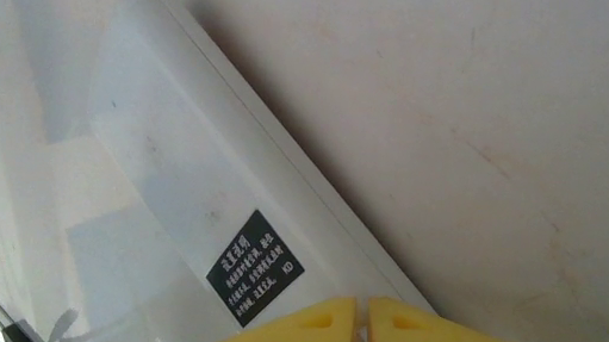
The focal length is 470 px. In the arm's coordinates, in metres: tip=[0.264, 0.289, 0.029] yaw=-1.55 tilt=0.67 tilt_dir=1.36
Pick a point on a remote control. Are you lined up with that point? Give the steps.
Remote control: at (180, 165)
Where the gripper would land if it went straight down: (397, 290)
Gap right in the image ≈ -0.056 m
Gap up in the image ≈ 0.021 m
Image right, in the arm's axes = (cos(yaw), sin(yaw)) = (cos(-1.55), sin(-1.55)) = (0.021, -1.000)
Image up, in the arm's axes = (-sin(yaw), cos(yaw)) = (1.000, 0.021)
Move = gap right × image right + gap up × image up = -0.056 × (0.021, -1.000) + 0.021 × (1.000, 0.021) = (0.020, 0.056) m
New position = tip + move = (0.264, 0.289) + (0.020, 0.056) = (0.284, 0.345) m
Length of the move = √(0.020² + 0.056²) = 0.059 m
Lined up (within 0.02 m)? 0.059 ≥ 0.02, so no
